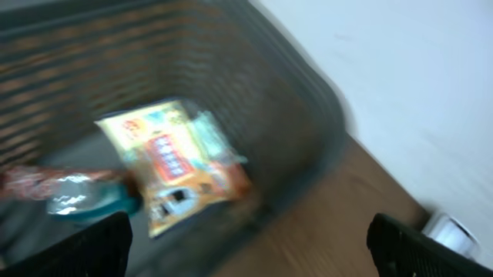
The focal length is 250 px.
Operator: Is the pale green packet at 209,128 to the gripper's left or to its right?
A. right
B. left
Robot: B.
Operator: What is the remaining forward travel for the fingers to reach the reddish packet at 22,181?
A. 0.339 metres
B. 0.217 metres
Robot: B.
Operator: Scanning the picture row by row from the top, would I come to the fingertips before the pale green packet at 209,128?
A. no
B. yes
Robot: A.
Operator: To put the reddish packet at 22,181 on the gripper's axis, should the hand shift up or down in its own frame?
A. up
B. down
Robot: B.
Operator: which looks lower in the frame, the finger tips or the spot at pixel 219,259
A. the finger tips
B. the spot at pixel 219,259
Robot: B.
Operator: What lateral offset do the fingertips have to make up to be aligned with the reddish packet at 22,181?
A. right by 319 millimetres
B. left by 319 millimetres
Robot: B.
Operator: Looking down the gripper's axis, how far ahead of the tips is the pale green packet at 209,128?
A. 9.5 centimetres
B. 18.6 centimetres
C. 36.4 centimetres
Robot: C.
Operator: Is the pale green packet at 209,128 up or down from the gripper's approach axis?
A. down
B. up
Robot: A.
